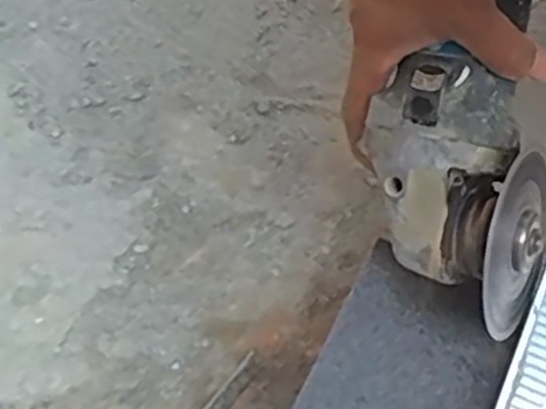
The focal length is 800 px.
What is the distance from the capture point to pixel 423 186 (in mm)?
377

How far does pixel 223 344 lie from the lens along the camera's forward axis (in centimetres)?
52.0

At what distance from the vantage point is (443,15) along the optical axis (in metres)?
0.360

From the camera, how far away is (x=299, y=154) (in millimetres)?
565

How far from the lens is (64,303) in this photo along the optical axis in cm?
52.5

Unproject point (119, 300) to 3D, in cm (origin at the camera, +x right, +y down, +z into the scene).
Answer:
(-8.5, 5.5, 53.0)

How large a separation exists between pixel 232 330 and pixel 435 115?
0.696 ft

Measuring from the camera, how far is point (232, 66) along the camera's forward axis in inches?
23.48

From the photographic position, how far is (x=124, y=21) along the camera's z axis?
62.3cm

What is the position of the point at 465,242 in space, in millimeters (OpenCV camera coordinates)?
(93, 19, 380)

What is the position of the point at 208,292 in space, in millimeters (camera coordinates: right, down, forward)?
(-34, 52, 531)

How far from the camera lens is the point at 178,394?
1.679 ft

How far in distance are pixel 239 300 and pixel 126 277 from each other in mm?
69

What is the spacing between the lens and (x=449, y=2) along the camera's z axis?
1.166 ft
